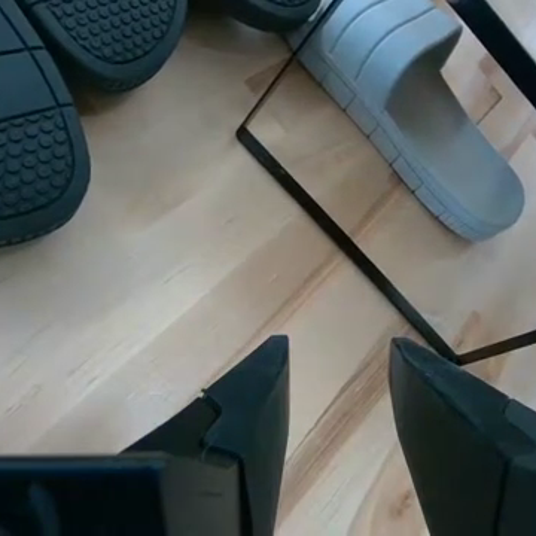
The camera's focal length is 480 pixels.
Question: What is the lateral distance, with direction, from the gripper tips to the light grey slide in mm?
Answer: 40 mm to the right

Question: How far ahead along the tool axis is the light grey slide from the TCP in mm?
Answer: 244 mm

